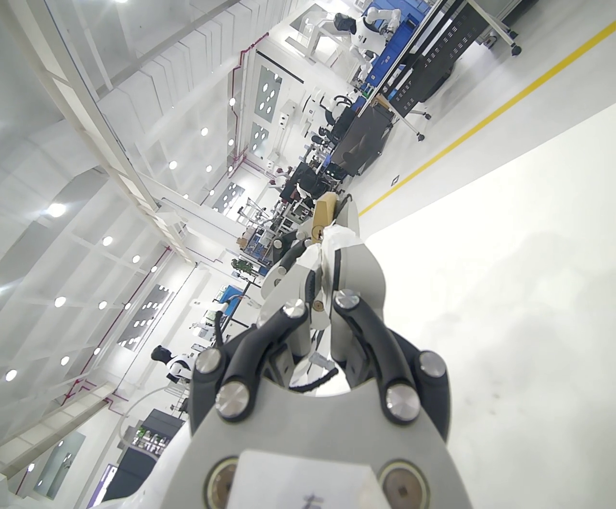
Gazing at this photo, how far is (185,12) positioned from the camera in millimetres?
2808

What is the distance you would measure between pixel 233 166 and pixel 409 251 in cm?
615.4

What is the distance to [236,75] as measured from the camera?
4.693 meters

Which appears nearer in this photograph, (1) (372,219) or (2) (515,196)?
(2) (515,196)

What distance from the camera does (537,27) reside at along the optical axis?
1.508 metres

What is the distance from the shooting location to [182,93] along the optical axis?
3.330 meters

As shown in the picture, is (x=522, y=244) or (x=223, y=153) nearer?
(x=522, y=244)

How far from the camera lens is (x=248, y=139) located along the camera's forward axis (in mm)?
5927

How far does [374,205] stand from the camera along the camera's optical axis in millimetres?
2719

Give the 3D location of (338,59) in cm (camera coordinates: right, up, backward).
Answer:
(50.8, 381.5, -480.3)

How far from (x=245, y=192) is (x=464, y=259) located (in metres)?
6.024

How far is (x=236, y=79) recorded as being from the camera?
472.5cm

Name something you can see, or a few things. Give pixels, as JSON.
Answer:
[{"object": "key", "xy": [319, 233]}]

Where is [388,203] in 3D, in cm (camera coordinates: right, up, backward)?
(77.7, 36.2, -238.8)

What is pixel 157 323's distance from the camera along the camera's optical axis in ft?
16.749

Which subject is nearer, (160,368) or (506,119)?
(506,119)

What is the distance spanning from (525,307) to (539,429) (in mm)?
122

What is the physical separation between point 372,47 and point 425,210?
8.907ft
